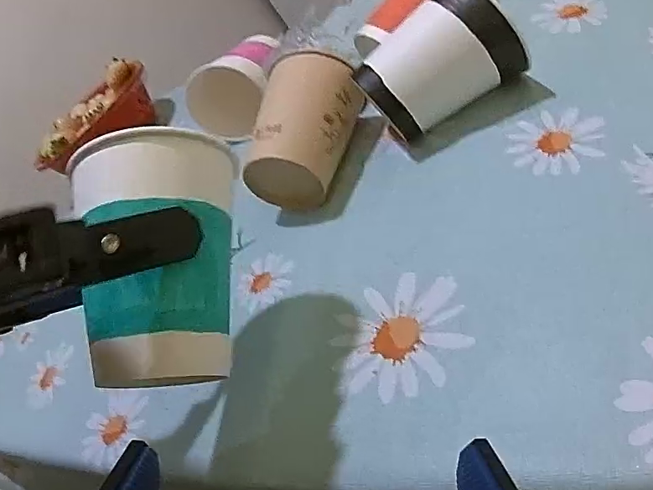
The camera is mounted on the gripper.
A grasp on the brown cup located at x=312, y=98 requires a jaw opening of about 5.6 centimeters.
